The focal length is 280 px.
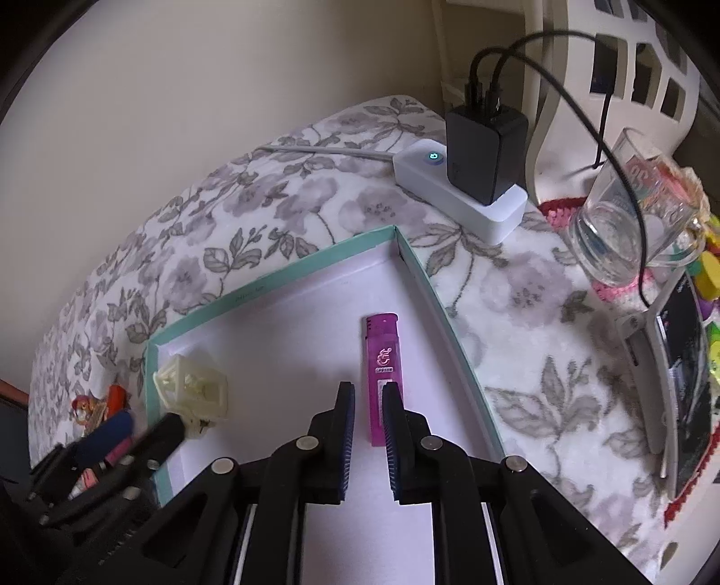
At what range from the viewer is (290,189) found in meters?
0.263

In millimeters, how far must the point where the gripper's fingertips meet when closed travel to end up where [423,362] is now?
50

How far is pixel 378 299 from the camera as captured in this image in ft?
0.616

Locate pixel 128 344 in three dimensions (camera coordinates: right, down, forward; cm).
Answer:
(-27.7, 3.1, 23.7)

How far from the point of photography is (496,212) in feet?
0.553

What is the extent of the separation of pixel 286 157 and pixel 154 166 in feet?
0.789

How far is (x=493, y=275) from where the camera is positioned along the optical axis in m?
0.179

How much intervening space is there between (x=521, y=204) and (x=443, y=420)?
0.161 m

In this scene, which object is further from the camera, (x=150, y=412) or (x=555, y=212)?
(x=555, y=212)

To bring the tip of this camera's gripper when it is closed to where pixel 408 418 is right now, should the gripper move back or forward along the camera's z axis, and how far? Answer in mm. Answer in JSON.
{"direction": "back", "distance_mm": 39}

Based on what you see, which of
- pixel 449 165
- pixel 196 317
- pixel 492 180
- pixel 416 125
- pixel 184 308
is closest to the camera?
pixel 492 180

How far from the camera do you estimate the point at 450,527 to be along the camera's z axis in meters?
0.044

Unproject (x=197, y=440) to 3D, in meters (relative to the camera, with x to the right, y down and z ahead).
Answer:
(-0.131, 0.096, 0.172)

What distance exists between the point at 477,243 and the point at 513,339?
0.078 meters

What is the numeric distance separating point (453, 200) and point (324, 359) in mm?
148

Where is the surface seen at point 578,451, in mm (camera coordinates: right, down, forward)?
(133, 83, 119)

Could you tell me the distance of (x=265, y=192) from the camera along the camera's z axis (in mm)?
271

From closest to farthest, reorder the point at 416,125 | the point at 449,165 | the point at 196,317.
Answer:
1. the point at 449,165
2. the point at 196,317
3. the point at 416,125

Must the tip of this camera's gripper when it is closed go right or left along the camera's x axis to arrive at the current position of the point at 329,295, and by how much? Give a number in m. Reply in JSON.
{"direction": "left", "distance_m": 0.026}

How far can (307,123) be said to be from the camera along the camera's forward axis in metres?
0.337

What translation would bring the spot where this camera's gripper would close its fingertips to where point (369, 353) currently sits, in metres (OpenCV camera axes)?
(0.002, -0.015, 0.035)

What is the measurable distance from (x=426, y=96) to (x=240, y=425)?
512 millimetres

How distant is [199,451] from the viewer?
168 mm

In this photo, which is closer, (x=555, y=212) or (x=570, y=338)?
(x=570, y=338)

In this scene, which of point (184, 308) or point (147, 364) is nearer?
point (147, 364)

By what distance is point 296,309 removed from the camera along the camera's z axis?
19.8cm

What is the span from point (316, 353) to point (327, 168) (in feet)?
0.659
